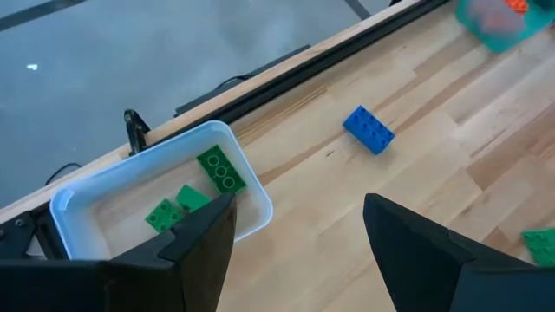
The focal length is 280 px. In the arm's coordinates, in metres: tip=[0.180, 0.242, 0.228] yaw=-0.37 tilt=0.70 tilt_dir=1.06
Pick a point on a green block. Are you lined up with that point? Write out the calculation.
Green block: at (226, 178)
Spot straight below the gripper: (265, 242)
Offset right in the image ≈ -0.048 m
Offset up in the image ≈ 0.072 m
Image right, in the arm's axes = (cos(yaw), sin(yaw)) = (cos(-0.37), sin(-0.37)) = (0.932, -0.362)
Image up, in the arm's axes = (-sin(yaw), cos(yaw)) = (0.362, 0.932)
Move = offset right · image right + offset up · image up = -0.048 · (0.932, -0.362) + 0.072 · (0.362, 0.932) = (-0.019, 0.084) m
Goal = tip + move = (0.180, 0.242) + (-0.019, 0.084) = (0.161, 0.326) m
Distance to move = √((-0.019)² + 0.084²) = 0.086 m
Lined up (within 0.02 m)? 0.086 ≥ 0.02, so no
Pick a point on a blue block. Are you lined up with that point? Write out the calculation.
Blue block: at (373, 133)
Spot straight below the gripper: (265, 242)
Offset right in the image ≈ 0.143 m
Offset up in the image ≈ 0.141 m
Image right, in the arm's axes = (cos(yaw), sin(yaw)) = (cos(-0.37), sin(-0.37)) = (0.932, -0.362)
Image up, in the arm's axes = (-sin(yaw), cos(yaw)) = (0.362, 0.932)
Move = offset right · image right + offset up · image up = 0.143 · (0.932, -0.362) + 0.141 · (0.362, 0.932) = (0.184, 0.080) m
Goal = tip + move = (0.180, 0.242) + (0.184, 0.080) = (0.364, 0.322) m
Distance to move = √(0.184² + 0.080²) = 0.201 m
Lined up (within 0.02 m)? 0.201 ≥ 0.02, so no
